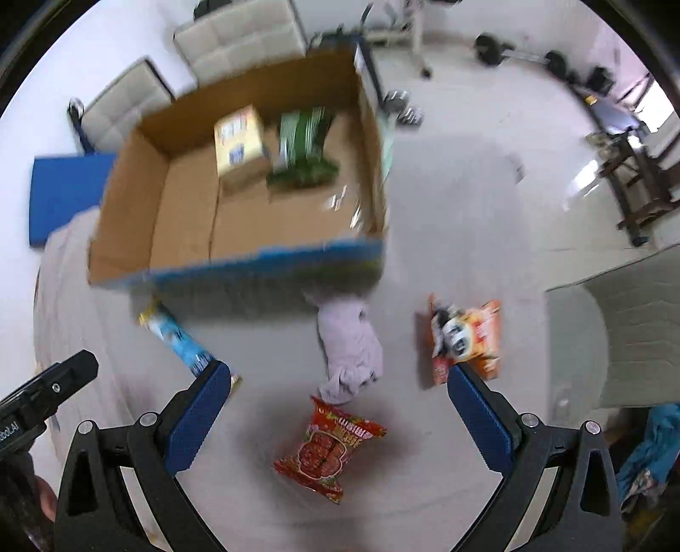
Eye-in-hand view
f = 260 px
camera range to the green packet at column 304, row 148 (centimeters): 23
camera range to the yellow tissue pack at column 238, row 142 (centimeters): 25
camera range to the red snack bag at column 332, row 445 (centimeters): 22
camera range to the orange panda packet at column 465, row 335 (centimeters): 20
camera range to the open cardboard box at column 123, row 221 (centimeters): 24
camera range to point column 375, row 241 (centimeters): 16
